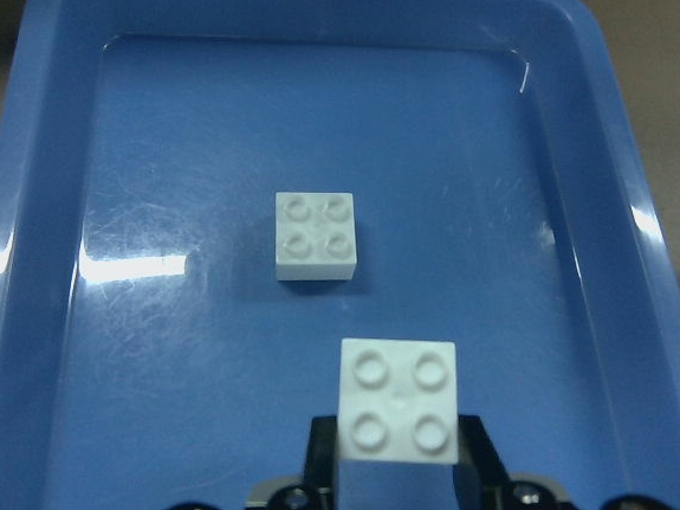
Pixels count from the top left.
Q: Find the difference in distance from the camera, the point at (409,47) versus the point at (64,473).
A: ~9.1 cm.
Q: How far is the point at (368,81) from where the picture was taken?
A: ~27.7 cm.
Q: Camera distance of the point at (561,76)?
A: ~27.1 cm.
Q: how far away is the point at (75,113) from the camera in this shot
A: ~24.3 cm.
Q: Report the depth value at the point at (343,150).
A: ~26.0 cm.
Q: distance from camera to the point at (484,370)?
A: ~22.7 cm.
